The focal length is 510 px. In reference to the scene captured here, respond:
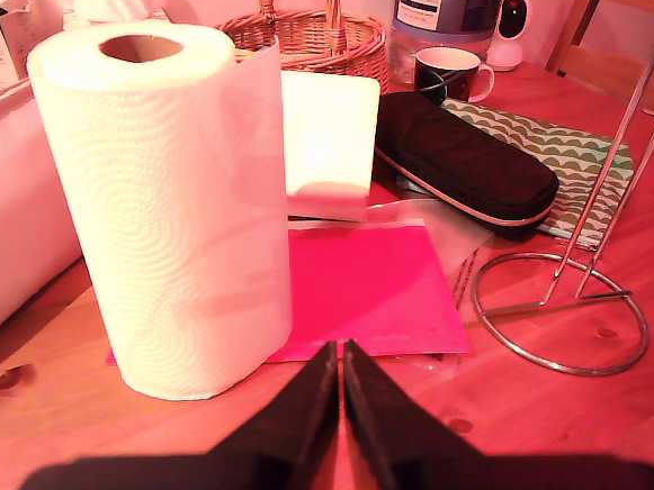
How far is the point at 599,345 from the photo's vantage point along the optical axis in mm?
387

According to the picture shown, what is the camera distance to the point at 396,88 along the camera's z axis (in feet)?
2.464

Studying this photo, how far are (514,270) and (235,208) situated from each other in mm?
285

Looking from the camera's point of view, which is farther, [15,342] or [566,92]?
[566,92]

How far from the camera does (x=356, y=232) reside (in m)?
0.469

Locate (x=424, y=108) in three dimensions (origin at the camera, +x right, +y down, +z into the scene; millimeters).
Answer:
(106, -148, 554)

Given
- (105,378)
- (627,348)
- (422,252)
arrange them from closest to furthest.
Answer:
(105,378) < (627,348) < (422,252)

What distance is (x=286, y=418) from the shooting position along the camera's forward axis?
0.297 ft

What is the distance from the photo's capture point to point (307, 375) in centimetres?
10.9

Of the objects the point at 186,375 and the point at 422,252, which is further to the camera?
the point at 422,252

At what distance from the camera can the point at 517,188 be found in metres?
0.460

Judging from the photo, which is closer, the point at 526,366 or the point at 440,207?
the point at 526,366

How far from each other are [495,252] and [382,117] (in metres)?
0.198

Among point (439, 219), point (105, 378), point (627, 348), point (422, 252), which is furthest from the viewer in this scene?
point (439, 219)

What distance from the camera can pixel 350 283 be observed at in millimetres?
414

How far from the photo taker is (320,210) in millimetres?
476

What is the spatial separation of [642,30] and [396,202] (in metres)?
0.810

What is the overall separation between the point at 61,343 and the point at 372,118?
323 mm

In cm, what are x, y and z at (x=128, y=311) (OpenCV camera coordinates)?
(-11.1, 3.8, 28.6)

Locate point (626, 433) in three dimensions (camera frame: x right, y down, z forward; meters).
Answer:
(0.192, 0.121, 0.330)

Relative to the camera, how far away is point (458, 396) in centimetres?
34.5

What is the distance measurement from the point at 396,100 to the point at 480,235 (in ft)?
0.611

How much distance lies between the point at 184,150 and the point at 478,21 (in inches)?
24.85
